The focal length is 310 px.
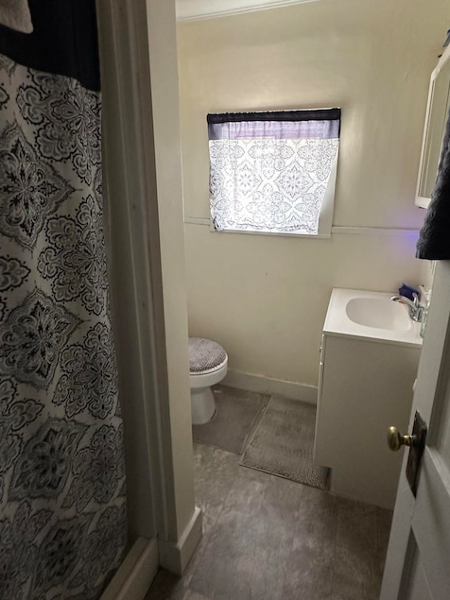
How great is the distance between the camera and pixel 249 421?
2055 mm

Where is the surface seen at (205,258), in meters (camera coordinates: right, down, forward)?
(-0.13, -0.31, 2.20)

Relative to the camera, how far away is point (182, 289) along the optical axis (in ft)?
3.51

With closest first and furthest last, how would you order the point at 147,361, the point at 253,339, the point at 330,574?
the point at 147,361, the point at 330,574, the point at 253,339

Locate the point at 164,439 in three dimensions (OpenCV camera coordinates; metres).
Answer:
(-0.20, 0.47, 1.13)

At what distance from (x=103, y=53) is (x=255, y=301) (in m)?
1.62

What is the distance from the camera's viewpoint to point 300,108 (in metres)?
1.66

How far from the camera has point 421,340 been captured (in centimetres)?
128

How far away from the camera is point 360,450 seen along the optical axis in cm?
149

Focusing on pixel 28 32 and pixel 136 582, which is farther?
pixel 136 582

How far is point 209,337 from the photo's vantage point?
2.41 metres

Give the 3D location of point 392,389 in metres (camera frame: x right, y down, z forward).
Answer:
(0.73, 0.38, 1.35)

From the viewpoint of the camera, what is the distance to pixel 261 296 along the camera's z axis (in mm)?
2131

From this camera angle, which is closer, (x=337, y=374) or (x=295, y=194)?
(x=337, y=374)

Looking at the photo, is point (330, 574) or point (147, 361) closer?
point (147, 361)

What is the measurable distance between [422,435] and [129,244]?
860 millimetres

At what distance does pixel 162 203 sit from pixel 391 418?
51.6 inches

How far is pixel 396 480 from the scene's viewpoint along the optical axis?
1.48 m

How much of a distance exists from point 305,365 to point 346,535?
0.93 m

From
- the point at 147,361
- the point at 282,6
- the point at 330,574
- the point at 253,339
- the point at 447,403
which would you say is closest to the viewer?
the point at 447,403

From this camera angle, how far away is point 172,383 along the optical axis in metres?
1.09

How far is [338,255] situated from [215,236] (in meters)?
0.83

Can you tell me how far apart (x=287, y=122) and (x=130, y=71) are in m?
1.18
